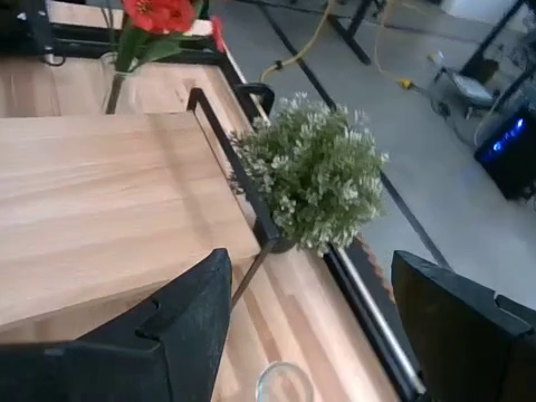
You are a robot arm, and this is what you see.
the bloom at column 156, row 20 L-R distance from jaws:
5.1 inches left
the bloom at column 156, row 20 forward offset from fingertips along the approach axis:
10.9 inches
